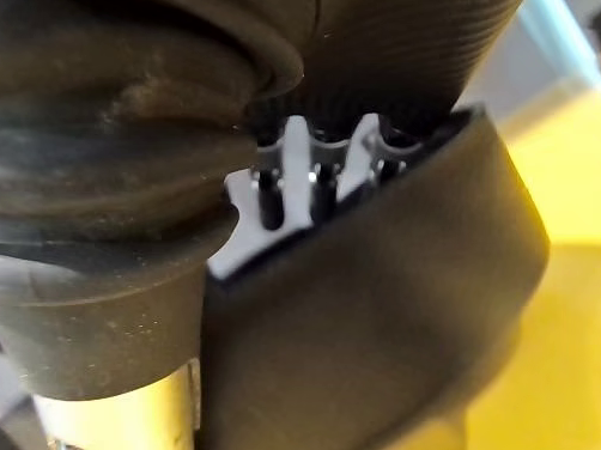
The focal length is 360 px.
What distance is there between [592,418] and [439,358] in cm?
3.8

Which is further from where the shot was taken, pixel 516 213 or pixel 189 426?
pixel 516 213

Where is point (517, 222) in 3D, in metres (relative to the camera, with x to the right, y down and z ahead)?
(0.064, -0.001, 0.111)

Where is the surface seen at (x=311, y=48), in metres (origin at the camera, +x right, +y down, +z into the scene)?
(0.002, -0.033, 0.073)

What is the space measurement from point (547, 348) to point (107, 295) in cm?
13.2

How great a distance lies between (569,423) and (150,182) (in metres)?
0.117

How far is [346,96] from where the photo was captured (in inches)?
3.72

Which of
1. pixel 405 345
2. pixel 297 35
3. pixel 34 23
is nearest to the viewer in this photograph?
pixel 34 23

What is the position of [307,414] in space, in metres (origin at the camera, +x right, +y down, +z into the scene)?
(0.002, 0.049, 0.090)

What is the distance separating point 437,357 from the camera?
102mm

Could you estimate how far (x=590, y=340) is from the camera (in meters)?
0.114

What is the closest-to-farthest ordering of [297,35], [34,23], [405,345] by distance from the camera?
[34,23] < [297,35] < [405,345]

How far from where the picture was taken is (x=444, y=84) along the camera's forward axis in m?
0.095

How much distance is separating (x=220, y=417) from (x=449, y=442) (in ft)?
0.234

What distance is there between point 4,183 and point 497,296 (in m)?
0.121

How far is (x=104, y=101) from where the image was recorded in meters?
0.044

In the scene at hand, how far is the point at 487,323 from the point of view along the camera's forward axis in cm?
11.2

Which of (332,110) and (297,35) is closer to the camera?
(297,35)

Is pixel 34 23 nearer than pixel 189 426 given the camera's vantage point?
Yes

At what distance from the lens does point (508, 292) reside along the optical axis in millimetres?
113

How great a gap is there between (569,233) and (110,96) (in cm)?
18.7

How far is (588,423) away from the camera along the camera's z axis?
0.092m

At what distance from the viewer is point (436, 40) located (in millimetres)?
79
